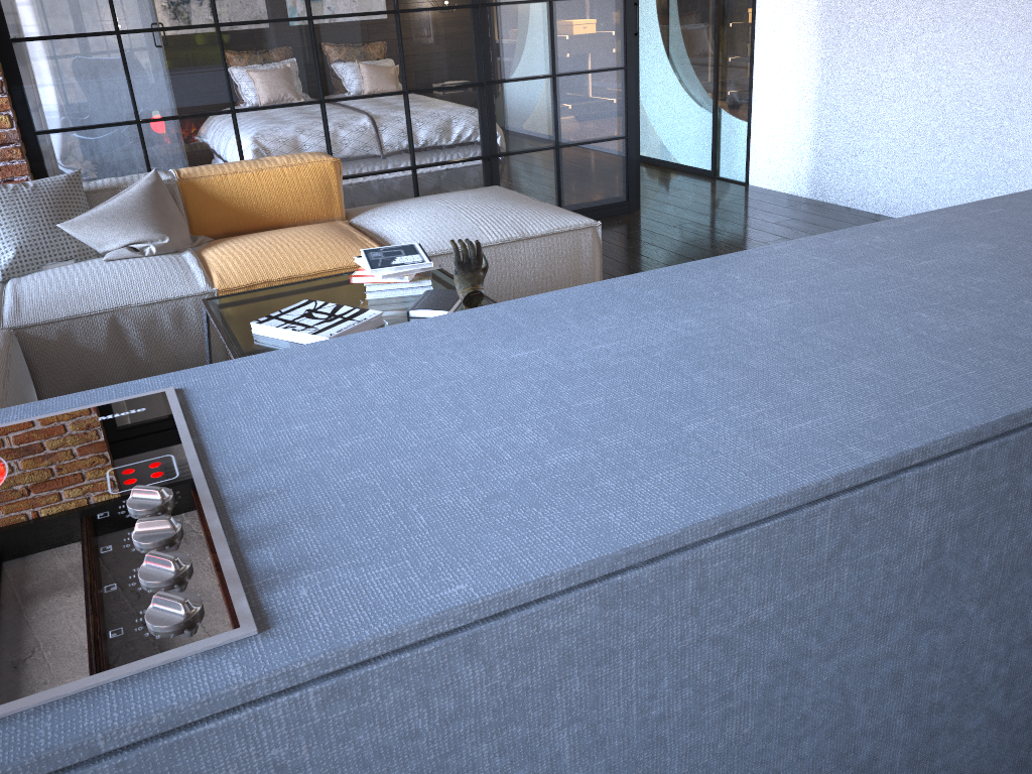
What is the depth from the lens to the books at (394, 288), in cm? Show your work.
Edge pixels: (365, 293), (432, 282)
Actual size across the view ≈ 21.7 cm
Apparent size = sqrt((432 - 365)^2 + (293 - 282)^2) = 68 px
Focal length ≈ 890 px
Depth = focal length * actual size / apparent size = 890 * 21.7 / 68 = 284.0 cm
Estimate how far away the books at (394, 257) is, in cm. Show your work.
Edge pixels: (357, 262), (427, 254)
Actual size across the view ≈ 22.4 cm
Apparent size = sqrt((427 - 357)^2 + (262 - 254)^2) = 70 px
Depth = focal length * actual size / apparent size = 890 * 22.4 / 70 = 284.8 cm
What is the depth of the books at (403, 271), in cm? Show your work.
Edge pixels: (356, 263), (434, 267)
Actual size across the view ≈ 24.9 cm
Apparent size = sqrt((434 - 356)^2 + (267 - 263)^2) = 78 px
Depth = focal length * actual size / apparent size = 890 * 24.9 / 78 = 284.1 cm
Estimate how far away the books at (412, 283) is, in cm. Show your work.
Edge pixels: (365, 289), (430, 278)
Actual size across the view ≈ 21.1 cm
Apparent size = sqrt((430 - 365)^2 + (289 - 278)^2) = 66 px
Depth = focal length * actual size / apparent size = 890 * 21.1 / 66 = 284.5 cm
